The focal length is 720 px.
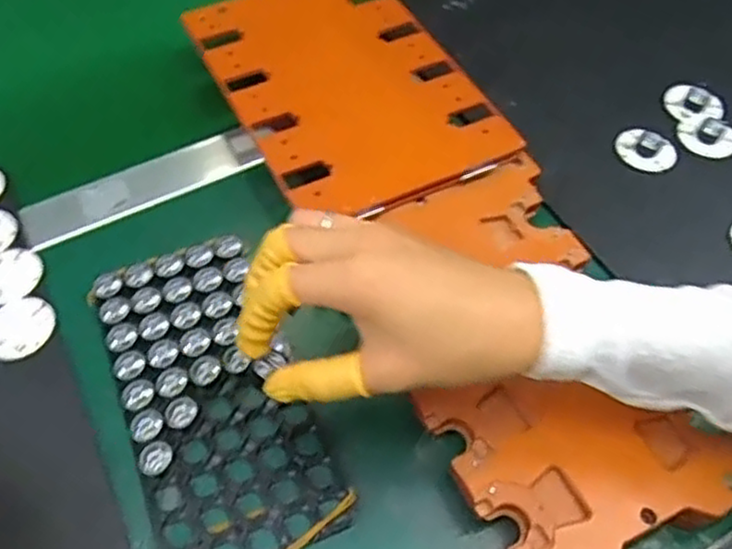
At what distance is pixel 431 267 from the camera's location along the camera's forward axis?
31.3 centimetres

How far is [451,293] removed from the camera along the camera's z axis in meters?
0.31

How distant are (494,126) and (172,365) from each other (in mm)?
261

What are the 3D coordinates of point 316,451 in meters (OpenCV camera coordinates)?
(-0.028, 0.098, 0.402)

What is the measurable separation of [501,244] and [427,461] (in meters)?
0.14

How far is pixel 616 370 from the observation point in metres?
0.31

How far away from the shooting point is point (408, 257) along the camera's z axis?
0.31m

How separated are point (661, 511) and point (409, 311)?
17.5 cm

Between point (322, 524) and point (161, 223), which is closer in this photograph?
point (322, 524)

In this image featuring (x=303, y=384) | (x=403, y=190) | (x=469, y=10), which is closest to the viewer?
(x=303, y=384)

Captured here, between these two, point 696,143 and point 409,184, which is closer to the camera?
point 409,184

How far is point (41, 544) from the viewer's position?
0.38 m

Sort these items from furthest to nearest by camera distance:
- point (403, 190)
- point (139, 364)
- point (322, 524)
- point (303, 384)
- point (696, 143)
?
point (696, 143) > point (403, 190) > point (139, 364) > point (322, 524) > point (303, 384)

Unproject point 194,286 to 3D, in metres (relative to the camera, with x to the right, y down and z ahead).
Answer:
(-0.107, 0.008, 0.444)

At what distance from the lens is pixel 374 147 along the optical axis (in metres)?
0.47

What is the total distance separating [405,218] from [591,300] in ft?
0.52

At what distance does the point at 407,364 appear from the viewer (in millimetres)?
313

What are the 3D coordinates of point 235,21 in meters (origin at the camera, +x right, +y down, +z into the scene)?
(-0.100, -0.193, 0.536)

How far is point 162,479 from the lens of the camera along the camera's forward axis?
38.6 centimetres

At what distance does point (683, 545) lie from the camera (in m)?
0.39

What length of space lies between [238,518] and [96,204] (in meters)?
0.24

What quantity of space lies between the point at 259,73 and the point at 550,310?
29.9cm

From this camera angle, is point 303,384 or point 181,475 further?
point 181,475
